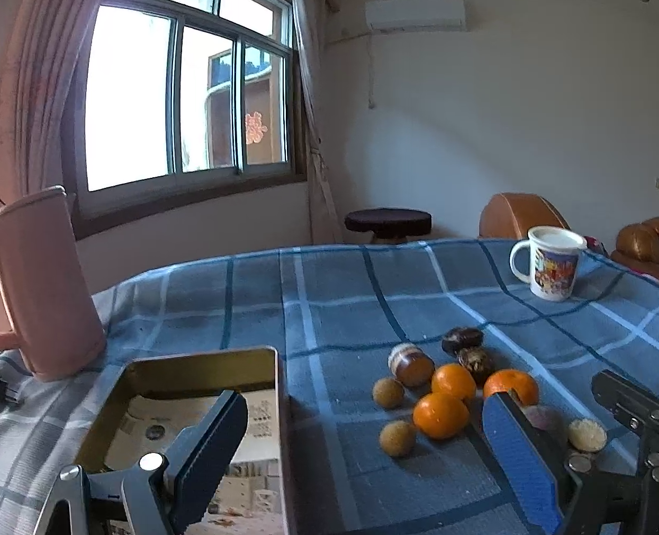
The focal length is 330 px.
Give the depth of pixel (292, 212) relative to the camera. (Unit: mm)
2404 mm.
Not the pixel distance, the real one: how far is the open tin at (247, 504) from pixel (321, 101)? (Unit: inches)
104.6 in.
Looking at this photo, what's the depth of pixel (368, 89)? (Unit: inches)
95.3 in.
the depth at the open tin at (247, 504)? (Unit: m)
0.162 m.
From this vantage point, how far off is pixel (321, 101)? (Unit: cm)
237.1 cm.
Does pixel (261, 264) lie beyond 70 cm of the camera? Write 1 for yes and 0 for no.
0
